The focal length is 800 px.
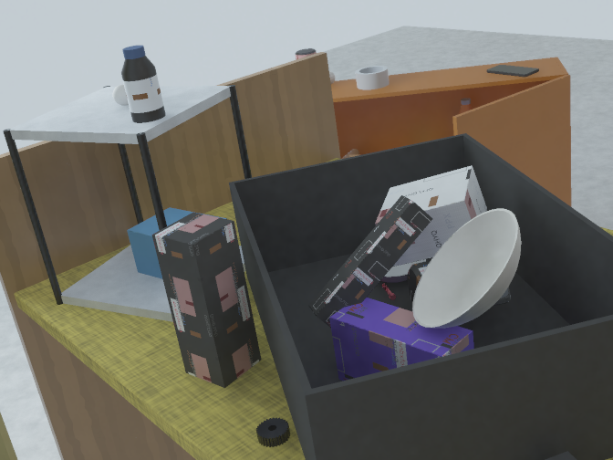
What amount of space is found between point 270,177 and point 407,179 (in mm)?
230

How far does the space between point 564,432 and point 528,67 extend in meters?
1.743

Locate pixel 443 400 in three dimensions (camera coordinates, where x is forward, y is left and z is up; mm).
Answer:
(766, -131, -163)

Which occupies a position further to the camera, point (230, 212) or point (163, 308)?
point (230, 212)

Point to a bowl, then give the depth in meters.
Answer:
(469,271), 0.989 meters

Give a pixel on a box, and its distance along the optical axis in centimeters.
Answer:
(371, 259), 100.4 centimeters

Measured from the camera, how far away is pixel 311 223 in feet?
4.333

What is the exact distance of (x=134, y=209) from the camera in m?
1.499

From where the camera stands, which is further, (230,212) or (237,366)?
(230,212)

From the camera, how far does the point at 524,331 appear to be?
1071mm

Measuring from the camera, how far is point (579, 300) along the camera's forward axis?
3.368 feet

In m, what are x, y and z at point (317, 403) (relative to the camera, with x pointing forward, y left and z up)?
(0.737, -0.010, -0.160)

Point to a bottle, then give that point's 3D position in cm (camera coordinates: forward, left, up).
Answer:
(141,86), at (113.0, 23.2, 20.2)

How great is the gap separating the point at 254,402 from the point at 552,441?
1.240 ft

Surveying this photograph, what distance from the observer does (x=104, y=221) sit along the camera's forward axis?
1491 millimetres

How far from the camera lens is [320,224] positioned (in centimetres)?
132.5

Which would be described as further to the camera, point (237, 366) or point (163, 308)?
point (163, 308)

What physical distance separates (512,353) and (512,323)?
0.343 m

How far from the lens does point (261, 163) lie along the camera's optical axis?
5.536 ft

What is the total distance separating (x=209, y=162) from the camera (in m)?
1.605
